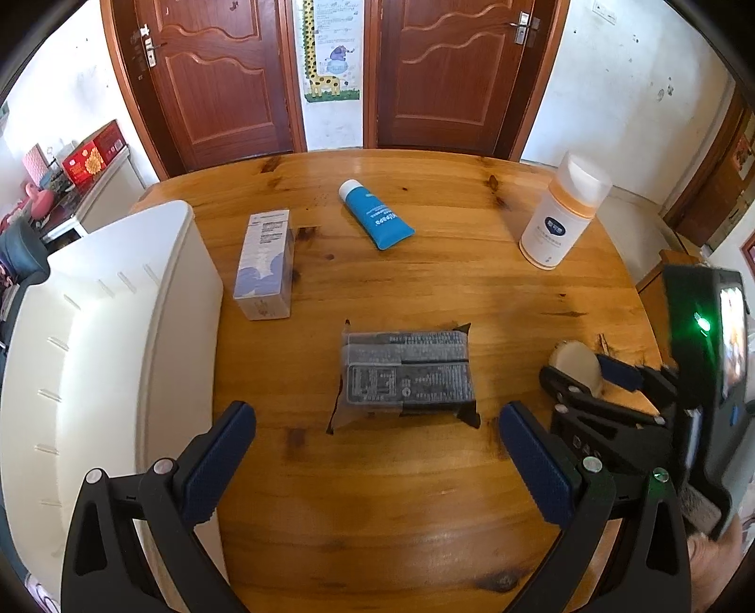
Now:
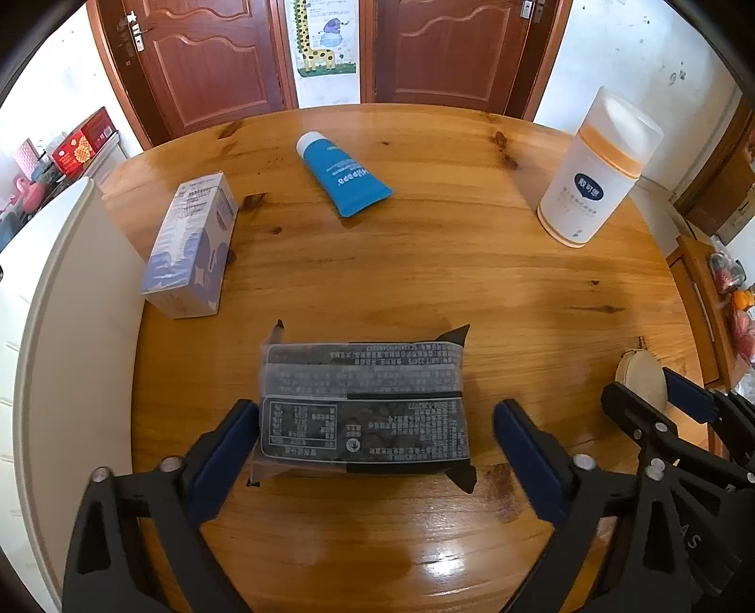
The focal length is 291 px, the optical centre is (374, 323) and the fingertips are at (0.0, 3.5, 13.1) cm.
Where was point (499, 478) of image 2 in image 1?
[494, 427]
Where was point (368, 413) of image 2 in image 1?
[415, 373]
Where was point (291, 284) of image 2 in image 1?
[347, 296]
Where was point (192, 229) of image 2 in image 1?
[274, 253]
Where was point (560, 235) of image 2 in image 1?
[536, 261]
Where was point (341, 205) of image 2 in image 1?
[378, 240]
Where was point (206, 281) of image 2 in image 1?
[286, 292]
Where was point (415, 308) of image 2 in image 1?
[434, 313]
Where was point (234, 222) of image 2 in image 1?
[294, 248]
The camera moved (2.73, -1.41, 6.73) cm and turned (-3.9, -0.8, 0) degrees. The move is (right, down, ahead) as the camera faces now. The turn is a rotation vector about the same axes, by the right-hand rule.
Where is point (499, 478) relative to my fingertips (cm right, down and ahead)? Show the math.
Same point in image 1: (494, 427)
Lens distortion: too large to triangulate
Depth ≈ 11.4 cm
Right of the camera ≈ 5.9 cm
Down from the camera ≈ 7.3 cm
From the fingertips = (right, down, depth) − fingertips = (5.9, 7.3, 11.4) − (0.0, 3.5, 13.1) = (5.9, 3.8, -1.7) cm
Between the fingers? no
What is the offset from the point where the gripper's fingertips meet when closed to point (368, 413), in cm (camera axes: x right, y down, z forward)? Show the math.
Same point in image 1: (415, 373)
Lens distortion: small
Without the rotation = (415, 373) rotated by (3.9, 0.8, 0) degrees = (419, 353)
Shift in y = 353 − 413 = -60 px
Pixels from centre = 353 − 323 = 30 px
Depth = (focal length × move down − pixels from centre × move ahead) ÷ shift = (291 × (-1.41) − 30 × 6.73) ÷ (-60) = (-410.31 − 201.9) ÷ (-60) = -612.21 ÷ (-60) = 10.2 cm
Right of the camera = (x − centre x) × depth ÷ focal length = (368 − 374) × 10.2 ÷ 291 = -0.2 cm
Down from the camera = (y − centre y) × depth ÷ focal length = (413 − 323) × 10.2 ÷ 291 = 3.2 cm
From the fingertips = (right, down, depth) − fingertips = (-0.2, 3.2, 10.2) − (0.0, 3.5, 13.1) = (-0.2, -0.3, -2.9) cm
Between the fingers? maybe
